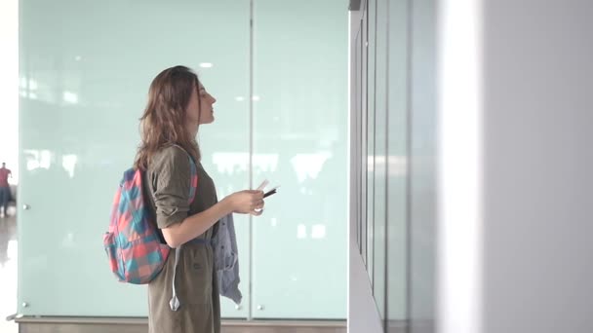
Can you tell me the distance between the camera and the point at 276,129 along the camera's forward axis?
11.6 ft

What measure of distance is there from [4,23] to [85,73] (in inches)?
141

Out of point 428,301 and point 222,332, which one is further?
point 222,332

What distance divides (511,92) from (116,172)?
11.9 ft

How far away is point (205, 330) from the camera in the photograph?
1.67m

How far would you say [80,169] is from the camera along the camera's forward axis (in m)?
3.58

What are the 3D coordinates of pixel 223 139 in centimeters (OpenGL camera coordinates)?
(-51, 19, -357)

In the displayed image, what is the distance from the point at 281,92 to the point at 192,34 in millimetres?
736

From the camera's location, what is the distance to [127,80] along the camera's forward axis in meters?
3.56

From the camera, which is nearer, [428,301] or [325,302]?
[428,301]

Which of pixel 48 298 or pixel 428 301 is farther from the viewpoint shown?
pixel 48 298

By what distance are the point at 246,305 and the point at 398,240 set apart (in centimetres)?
306

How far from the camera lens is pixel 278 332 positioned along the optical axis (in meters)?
3.49

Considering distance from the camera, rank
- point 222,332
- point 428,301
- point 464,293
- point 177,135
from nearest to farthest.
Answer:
point 464,293 < point 428,301 < point 177,135 < point 222,332

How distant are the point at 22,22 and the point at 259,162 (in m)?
1.91

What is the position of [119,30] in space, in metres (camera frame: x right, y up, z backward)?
(-1.23, 0.95, -3.53)

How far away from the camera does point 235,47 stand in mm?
3521

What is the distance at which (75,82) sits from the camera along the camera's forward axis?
355 centimetres

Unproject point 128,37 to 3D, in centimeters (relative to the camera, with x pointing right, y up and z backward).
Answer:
(-117, 90, -354)

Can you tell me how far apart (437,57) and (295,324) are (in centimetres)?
336

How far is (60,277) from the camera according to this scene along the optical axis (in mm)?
3582

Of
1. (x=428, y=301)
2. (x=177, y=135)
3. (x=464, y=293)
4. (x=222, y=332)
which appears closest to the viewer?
(x=464, y=293)

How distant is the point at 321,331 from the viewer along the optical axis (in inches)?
137
